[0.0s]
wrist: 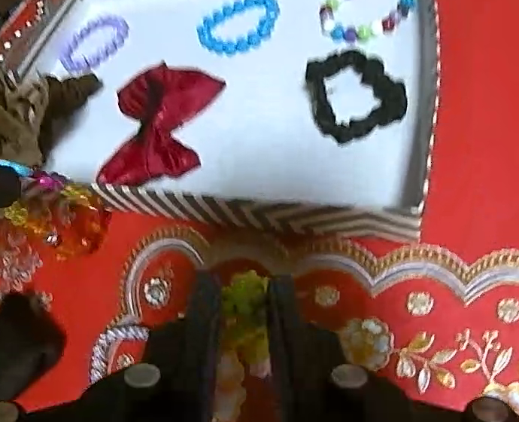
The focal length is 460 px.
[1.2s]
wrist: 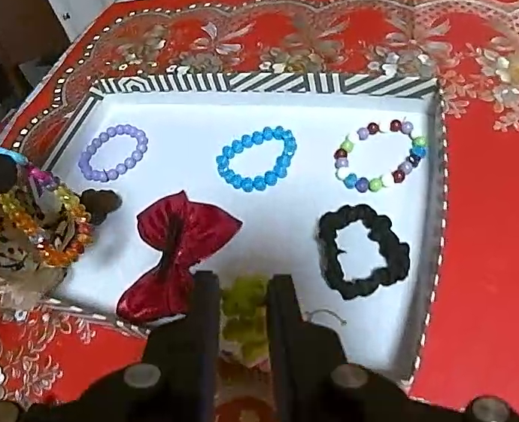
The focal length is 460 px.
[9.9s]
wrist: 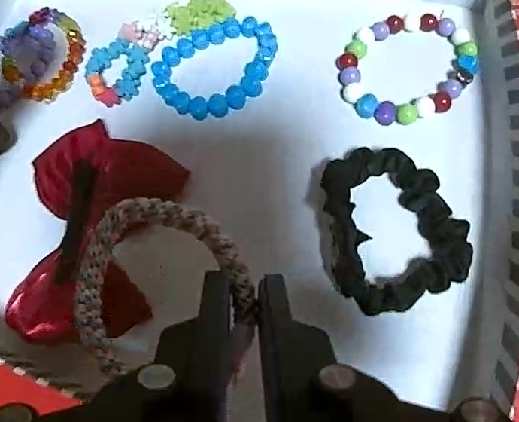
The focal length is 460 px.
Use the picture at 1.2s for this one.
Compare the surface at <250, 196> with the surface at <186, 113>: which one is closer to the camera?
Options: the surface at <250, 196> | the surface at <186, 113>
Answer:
the surface at <250, 196>
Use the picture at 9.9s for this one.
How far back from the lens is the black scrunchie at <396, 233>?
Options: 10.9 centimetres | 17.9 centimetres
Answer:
17.9 centimetres
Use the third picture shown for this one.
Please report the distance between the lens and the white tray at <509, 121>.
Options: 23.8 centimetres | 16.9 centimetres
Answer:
16.9 centimetres
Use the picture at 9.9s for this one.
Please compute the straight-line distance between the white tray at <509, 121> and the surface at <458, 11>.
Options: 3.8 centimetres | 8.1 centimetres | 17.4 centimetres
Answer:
8.1 centimetres
